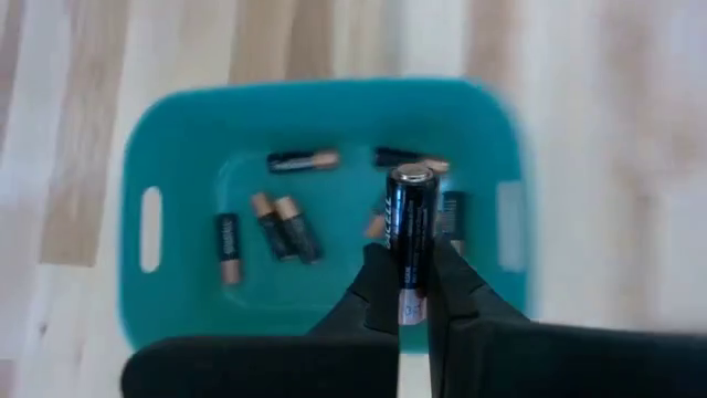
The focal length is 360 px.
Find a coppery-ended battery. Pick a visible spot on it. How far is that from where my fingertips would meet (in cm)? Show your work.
Where the fingertips would meet: at (395, 266), depth ≈ 10.9 cm
Coppery-ended battery: at (227, 219), depth ≈ 24.6 cm
Forward = object depth - fingertip depth = 24.6 - 10.9 = 13.7 cm
Right of the fingertips ≈ -10.2 cm
Down from the fingertips ≈ -0.8 cm
Total distance = sqrt(forward^2 + right^2 + down^2) = sqrt(13.7^2 + (-10.2)^2 + (-0.8)^2) = 17.1 cm
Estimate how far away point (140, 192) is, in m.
0.20
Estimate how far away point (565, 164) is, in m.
0.25
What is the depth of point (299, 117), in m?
0.21
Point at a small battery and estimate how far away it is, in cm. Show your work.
Pixel: (413, 180)
Opposite edges: (403, 324), (413, 164)
Span in pixels = sqrt((413 - 403)^2 + (324 - 164)^2) = 160 px
Real span ≈ 4.0 cm
Depth = focal length * real span / span in pixels = 360 * 4.0 / 160 = 9.0 cm
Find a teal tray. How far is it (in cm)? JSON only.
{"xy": [207, 133], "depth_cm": 21.7}
